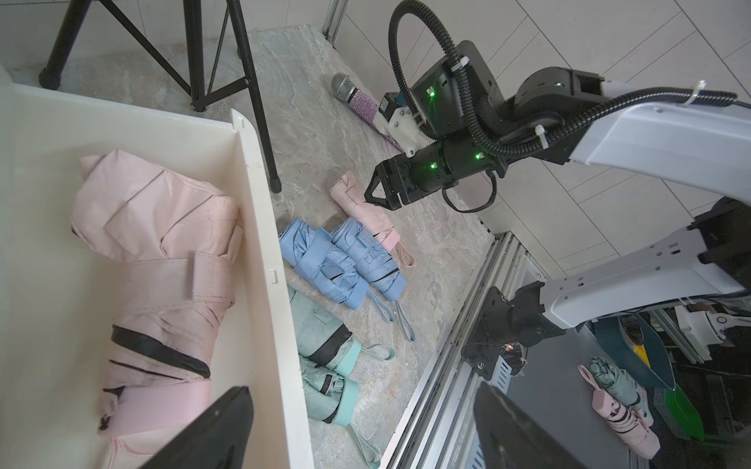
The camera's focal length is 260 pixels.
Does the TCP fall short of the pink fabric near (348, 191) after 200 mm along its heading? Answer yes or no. Yes
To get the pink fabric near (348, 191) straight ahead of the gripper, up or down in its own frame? Down
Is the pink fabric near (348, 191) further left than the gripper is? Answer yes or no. Yes
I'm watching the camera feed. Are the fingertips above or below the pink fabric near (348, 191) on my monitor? Below
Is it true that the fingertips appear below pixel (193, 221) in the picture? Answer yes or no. Yes
